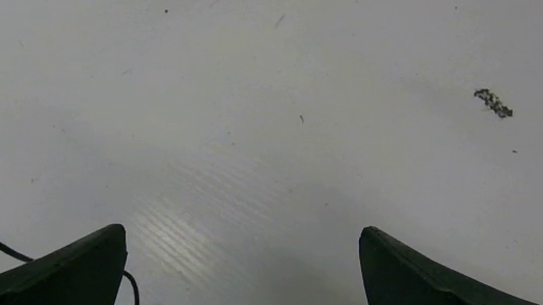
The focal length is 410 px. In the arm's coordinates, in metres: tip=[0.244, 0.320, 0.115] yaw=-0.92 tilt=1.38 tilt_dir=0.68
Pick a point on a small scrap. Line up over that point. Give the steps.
Small scrap: at (483, 93)
Going straight down, the gripper lands at: (273, 299)
Error right in the image: about 0.148 m
Error up in the image: about 0.137 m
Image right, in the arm's axes = (cos(yaw), sin(yaw)) = (cos(-0.92), sin(-0.92)) = (0.606, -0.796)
Image up, in the arm's axes = (-sin(yaw), cos(yaw)) = (0.796, 0.606)
Move = error right * image right + error up * image up = 0.148 * (0.606, -0.796) + 0.137 * (0.796, 0.606) = (0.199, -0.035) m
Goal = tip + move = (0.244, 0.320) + (0.199, -0.035) = (0.443, 0.285) m
Length of the move = sqrt(0.199^2 + (-0.035)^2) = 0.202 m
Lined up to begin with (within 0.02 m)? 0.202 >= 0.02, so no
